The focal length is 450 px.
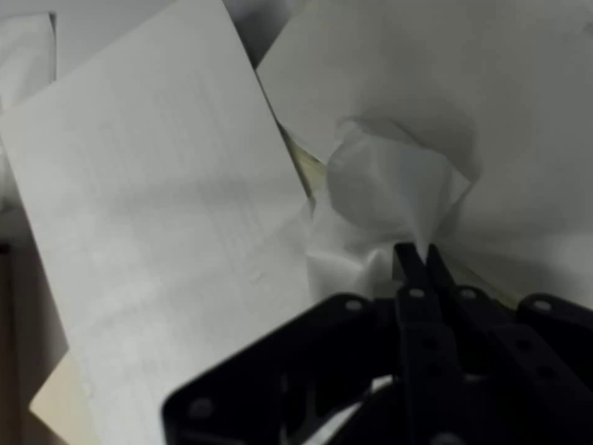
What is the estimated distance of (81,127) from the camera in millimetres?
238

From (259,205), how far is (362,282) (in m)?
0.072

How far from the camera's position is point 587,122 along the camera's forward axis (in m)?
0.178

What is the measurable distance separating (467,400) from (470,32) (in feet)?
0.545

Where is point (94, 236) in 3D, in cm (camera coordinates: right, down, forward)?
(-9.9, 0.7, 23.1)

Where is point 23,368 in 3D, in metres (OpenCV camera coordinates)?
(-0.159, 0.085, 0.278)

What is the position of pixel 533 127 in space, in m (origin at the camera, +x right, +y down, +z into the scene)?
(0.099, -0.040, 0.183)

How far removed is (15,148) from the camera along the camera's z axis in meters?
0.245

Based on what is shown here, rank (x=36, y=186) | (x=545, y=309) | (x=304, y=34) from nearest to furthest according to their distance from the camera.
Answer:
(x=545, y=309)
(x=304, y=34)
(x=36, y=186)

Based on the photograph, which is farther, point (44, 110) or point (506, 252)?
point (44, 110)

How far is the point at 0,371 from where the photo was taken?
0.850 ft

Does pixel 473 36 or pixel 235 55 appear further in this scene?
pixel 235 55

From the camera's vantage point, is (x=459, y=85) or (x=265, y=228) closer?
(x=459, y=85)

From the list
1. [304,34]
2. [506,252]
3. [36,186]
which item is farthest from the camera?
[36,186]

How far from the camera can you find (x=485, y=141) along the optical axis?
0.189 m

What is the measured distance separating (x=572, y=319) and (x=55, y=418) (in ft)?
0.732

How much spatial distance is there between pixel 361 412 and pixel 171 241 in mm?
157

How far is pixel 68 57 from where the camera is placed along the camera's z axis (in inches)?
10.99

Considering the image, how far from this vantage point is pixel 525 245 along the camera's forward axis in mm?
185

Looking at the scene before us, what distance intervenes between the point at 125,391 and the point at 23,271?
0.116 metres

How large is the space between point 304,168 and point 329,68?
0.047m

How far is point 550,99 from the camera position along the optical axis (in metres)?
0.181

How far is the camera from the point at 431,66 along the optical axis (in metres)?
0.195
